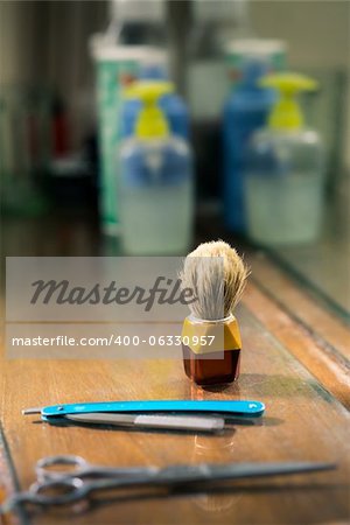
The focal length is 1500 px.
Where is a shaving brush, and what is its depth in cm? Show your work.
Location: (212, 313)
Endpoints: (210, 384), (215, 242)
Span in pixels = √((215 − 210)² + (384 − 242)²) = 142 px
Actual span ≈ 10.2 cm
Distance from the camera = focal length × actual span ÷ span in pixels = 1500 × 10.2 ÷ 142 = 107.7 cm
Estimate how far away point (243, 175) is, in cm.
150.0
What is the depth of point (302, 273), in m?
1.376
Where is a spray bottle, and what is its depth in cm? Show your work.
Location: (154, 181)
Endpoints: (152, 83), (159, 253)
Span in pixels = √((159 − 152)² + (253 − 83)²) = 170 px
Actual span ≈ 16.1 cm
Distance from the camera = focal length × actual span ÷ span in pixels = 1500 × 16.1 ÷ 170 = 142.1 cm
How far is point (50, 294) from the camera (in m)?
1.302
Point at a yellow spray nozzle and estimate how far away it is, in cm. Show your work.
Location: (287, 98)
Endpoints: (284, 128), (291, 72)
Span in pixels = √((291 − 284)² + (128 − 72)²) = 56 px
Actual span ≈ 5.4 cm
Distance from the camera = focal length × actual span ÷ span in pixels = 1500 × 5.4 ÷ 56 = 144.6 cm
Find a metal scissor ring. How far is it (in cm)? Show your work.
Location: (61, 490)
Endpoints: (32, 495), (83, 488)
Span in pixels = √((83 − 32)² + (495 − 488)²) = 51 px
Actual span ≈ 3.3 cm
Distance from the camera = focal length × actual span ÷ span in pixels = 1500 × 3.3 ÷ 51 = 97.1 cm
